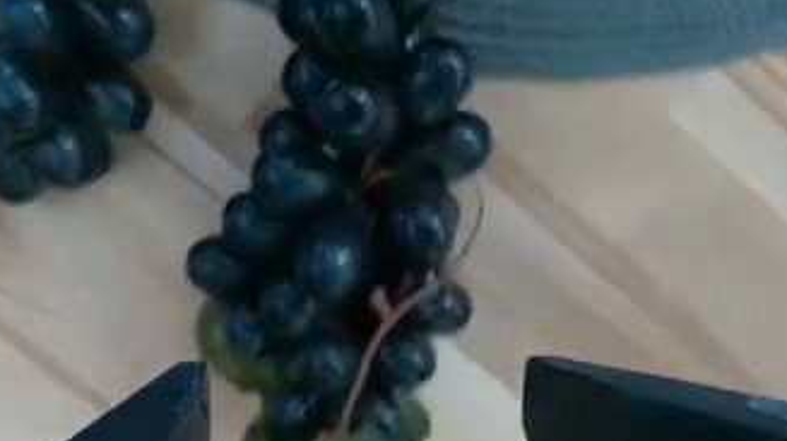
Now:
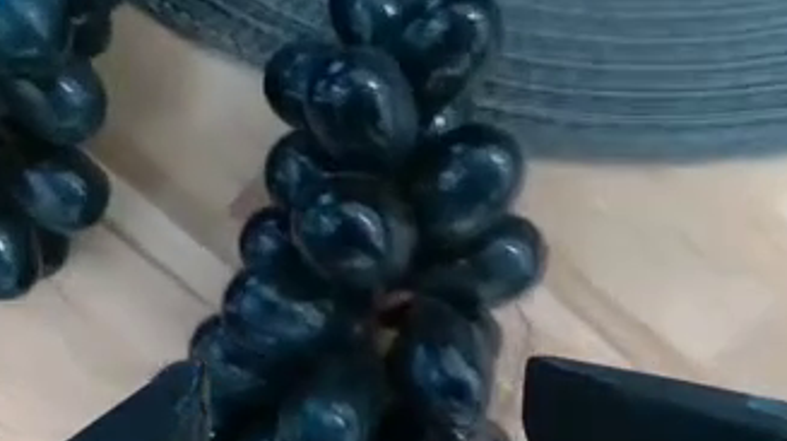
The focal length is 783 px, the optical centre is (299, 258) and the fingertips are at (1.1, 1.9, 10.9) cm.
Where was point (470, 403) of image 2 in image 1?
[437, 245]
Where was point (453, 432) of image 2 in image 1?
[425, 269]
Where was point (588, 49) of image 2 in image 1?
out of view
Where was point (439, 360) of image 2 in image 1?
[414, 214]
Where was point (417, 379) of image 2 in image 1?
[398, 229]
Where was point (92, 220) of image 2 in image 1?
[139, 127]
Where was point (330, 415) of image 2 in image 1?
[333, 255]
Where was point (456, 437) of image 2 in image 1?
[427, 274]
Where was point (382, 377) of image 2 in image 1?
[372, 228]
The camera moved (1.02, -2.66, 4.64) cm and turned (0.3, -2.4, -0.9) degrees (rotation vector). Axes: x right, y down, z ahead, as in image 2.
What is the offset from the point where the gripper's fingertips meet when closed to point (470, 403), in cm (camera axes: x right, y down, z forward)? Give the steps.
In image 1: (437, 245)
Lens distortion: small
Without the rotation = (437, 245) rotated by (-0.3, 2.4, 0.9) degrees = (471, 251)
Parallax in y = 251 - 403 = -152 px
Pixels from centre = 251 - 258 = -7 px
Depth = (focal length * move down - pixels from centre * move ahead) / parallax = (783 * (-2.66) - (-7) * 4.64) / (-152) = (-2082.78 - (-32.48)) / (-152) = -2050.3 / (-152) = 13.5 cm
Right of the camera = (x - centre x) * depth / focal length = (470 - 299) * 13.5 / 783 = 2.9 cm
Down from the camera = (y - centre y) * depth / focal length = (403 - 258) * 13.5 / 783 = 2.5 cm
From the fingertips = (right, down, depth) - fingertips = (2.9, 2.5, 13.5) - (1.1, 1.9, 10.9) = (1.8, 0.6, 2.6) cm
Would the fingertips close on that exact spot? no
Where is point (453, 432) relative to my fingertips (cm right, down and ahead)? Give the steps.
In image 1: (425, 269)
Lens distortion: small
Without the rotation = (425, 269) rotated by (-0.3, 2.4, 0.9) degrees = (459, 275)
Parallax in y = 275 - 432 = -157 px
Pixels from centre = 275 - 258 = 17 px
Depth = (focal length * move down - pixels from centre * move ahead) / parallax = (783 * (-2.66) - 17 * 4.64) / (-157) = (-2082.78 - 78.88) / (-157) = -2161.66 / (-157) = 13.8 cm
Right of the camera = (x - centre x) * depth / focal length = (453 - 299) * 13.8 / 783 = 2.7 cm
Down from the camera = (y - centre y) * depth / focal length = (432 - 258) * 13.8 / 783 = 3.1 cm
From the fingertips = (right, down, depth) - fingertips = (2.7, 3.1, 13.8) - (1.1, 1.9, 10.9) = (1.6, 1.2, 2.9) cm
Would the fingertips close on that exact spot? no
